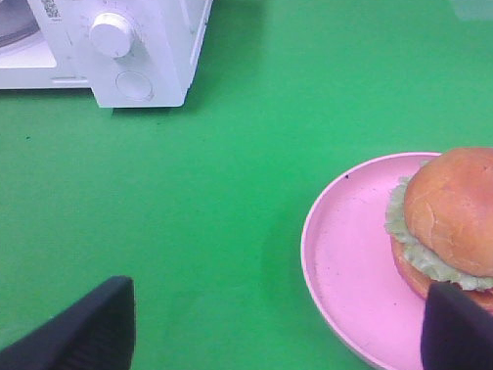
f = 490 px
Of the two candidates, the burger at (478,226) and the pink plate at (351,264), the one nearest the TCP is the burger.
